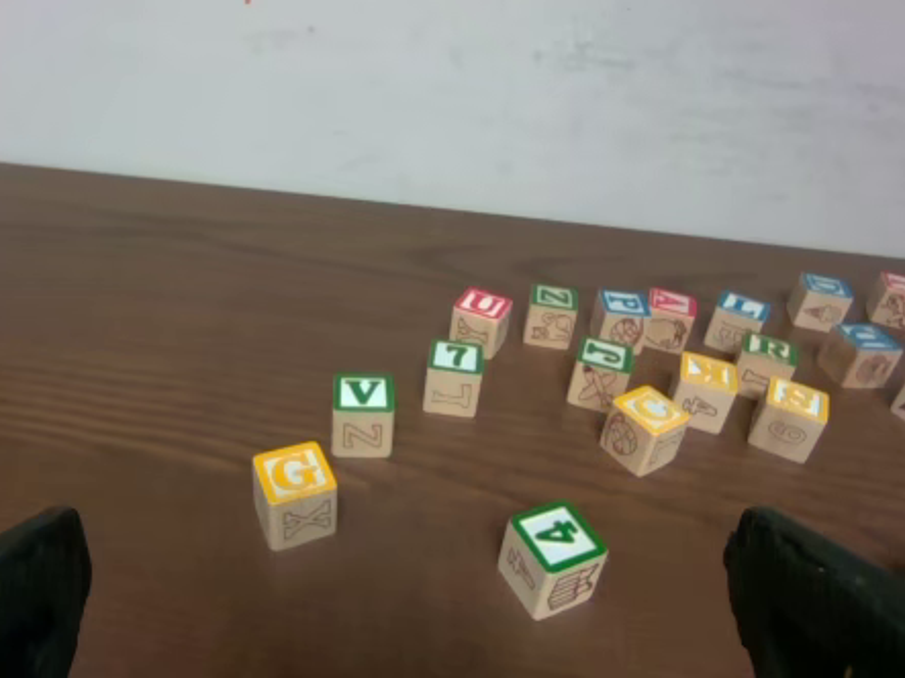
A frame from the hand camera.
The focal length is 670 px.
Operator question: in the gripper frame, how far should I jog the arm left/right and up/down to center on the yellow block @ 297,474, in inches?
1.8 to the left and 4.6 down

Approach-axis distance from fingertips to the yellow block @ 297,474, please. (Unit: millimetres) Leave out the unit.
156

